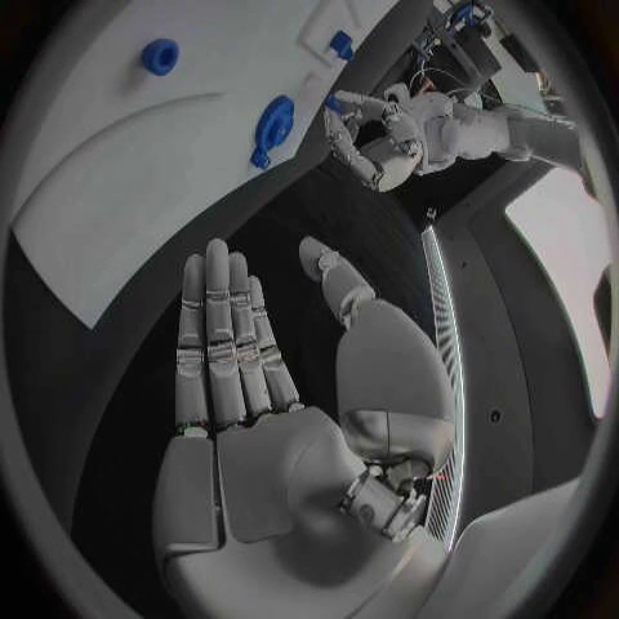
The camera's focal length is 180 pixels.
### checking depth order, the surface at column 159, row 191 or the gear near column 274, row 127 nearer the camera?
The surface at column 159, row 191.

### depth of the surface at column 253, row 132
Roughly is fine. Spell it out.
One hundred forty-nine millimetres.

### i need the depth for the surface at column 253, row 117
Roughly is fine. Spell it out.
One hundred thirty-one millimetres.

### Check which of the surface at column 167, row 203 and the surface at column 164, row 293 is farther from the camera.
The surface at column 164, row 293.

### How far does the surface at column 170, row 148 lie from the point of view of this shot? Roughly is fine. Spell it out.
Seventy-eight millimetres.

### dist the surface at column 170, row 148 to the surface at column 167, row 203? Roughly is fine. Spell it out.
Forty-one millimetres.

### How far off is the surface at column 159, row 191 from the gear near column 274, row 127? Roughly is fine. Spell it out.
One hundred thirty-seven millimetres.

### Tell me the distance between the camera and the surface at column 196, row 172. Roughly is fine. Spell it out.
One hundred nineteen millimetres.

